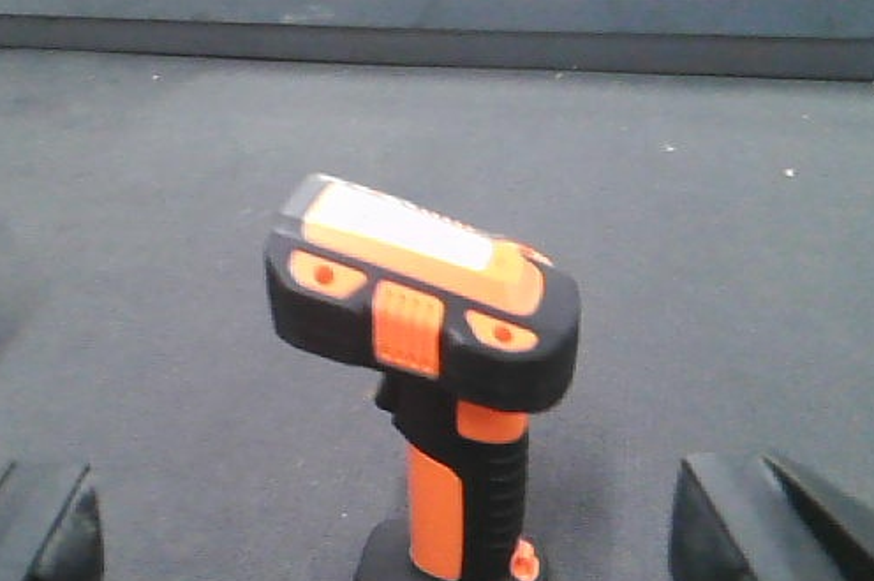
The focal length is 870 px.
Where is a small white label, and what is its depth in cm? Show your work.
Position in the image: (348, 206)
Endpoints: (317, 200), (492, 249)
Size in the image = sqrt((492 - 317)**2 + (249 - 200)**2) = 182 px
Actual size ~ 5.9 cm
Distance = focal length * actual size / size in the image = 870 * 5.9 / 182 = 28.2 cm
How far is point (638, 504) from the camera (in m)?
0.406
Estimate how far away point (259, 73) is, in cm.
95.1
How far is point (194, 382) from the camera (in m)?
0.502
